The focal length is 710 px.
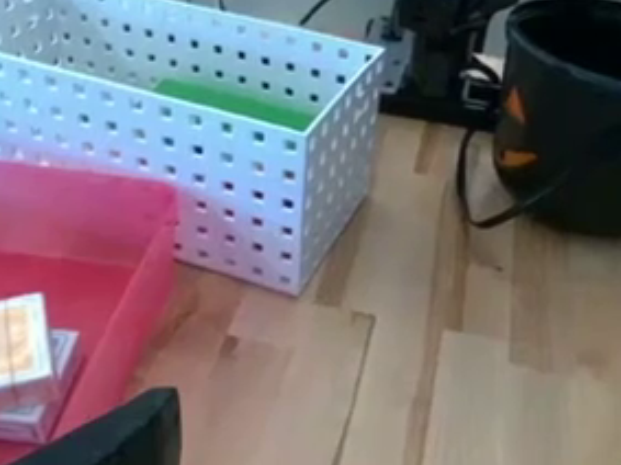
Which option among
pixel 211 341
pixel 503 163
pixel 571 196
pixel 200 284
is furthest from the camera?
pixel 503 163

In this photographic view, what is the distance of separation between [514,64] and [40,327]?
359 mm

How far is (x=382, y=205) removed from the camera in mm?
565

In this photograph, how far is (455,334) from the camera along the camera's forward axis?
0.454 meters

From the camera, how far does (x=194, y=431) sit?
38.3cm

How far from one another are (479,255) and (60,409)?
12.00 inches

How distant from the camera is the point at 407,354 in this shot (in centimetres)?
43.7

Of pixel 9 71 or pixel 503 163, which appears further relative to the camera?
pixel 503 163

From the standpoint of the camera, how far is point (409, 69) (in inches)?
27.07

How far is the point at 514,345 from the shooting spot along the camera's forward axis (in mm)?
449

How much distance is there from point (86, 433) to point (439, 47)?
1.980 feet

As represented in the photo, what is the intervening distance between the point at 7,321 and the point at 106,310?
7.5 cm

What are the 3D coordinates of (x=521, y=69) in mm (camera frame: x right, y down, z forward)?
(148, -114, 501)

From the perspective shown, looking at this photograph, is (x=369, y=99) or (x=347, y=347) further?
(x=369, y=99)

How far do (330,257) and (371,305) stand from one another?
5.6 cm

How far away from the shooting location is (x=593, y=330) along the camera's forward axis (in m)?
0.462

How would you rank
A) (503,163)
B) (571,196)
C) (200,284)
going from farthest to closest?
1. (503,163)
2. (571,196)
3. (200,284)

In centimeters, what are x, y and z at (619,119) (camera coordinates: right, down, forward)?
(20.4, -7.4, 46.3)

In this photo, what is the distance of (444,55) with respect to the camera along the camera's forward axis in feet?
2.124

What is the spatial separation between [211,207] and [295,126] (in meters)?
0.116

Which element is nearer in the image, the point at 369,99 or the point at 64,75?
the point at 64,75

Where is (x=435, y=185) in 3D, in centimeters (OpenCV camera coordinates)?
(10.5, -3.9, 59.3)

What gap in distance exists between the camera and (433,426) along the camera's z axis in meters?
0.393
